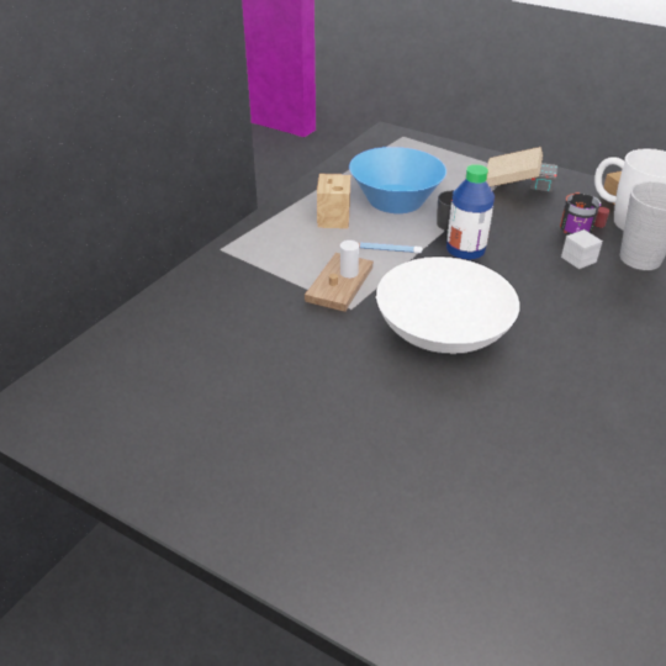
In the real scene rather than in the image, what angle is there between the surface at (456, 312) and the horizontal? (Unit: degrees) 3°
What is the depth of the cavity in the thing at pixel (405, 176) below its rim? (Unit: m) 0.053 meters
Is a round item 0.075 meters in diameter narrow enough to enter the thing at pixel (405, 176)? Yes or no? yes
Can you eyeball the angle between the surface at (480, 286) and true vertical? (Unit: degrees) 36°
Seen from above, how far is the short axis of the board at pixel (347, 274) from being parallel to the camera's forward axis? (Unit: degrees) 68°
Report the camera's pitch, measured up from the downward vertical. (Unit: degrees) 50°
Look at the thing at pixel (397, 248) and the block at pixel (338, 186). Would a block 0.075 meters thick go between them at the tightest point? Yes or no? no
